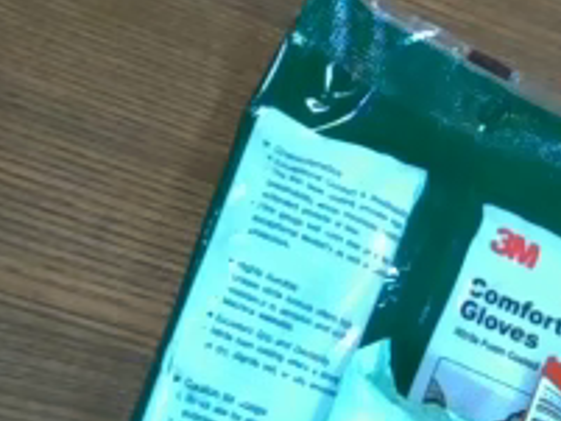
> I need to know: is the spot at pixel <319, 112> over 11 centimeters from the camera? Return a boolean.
true
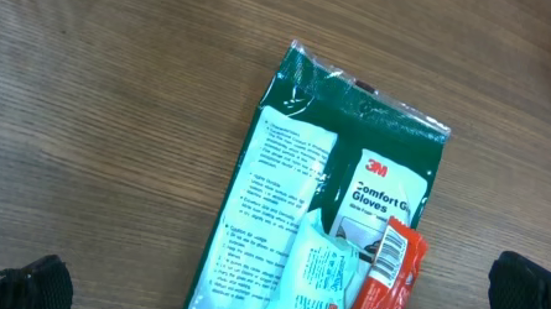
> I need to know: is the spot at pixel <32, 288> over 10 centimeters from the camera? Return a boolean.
false
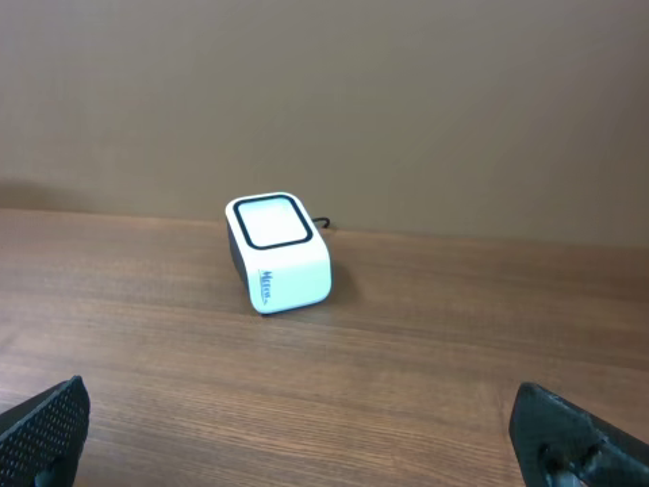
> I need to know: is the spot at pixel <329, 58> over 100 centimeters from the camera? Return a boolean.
false
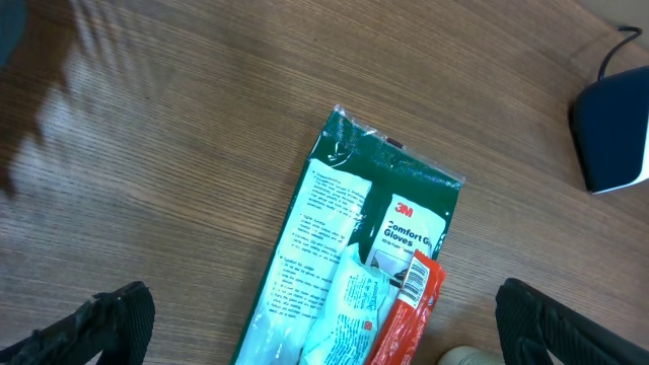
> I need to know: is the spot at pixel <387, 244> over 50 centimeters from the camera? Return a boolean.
false
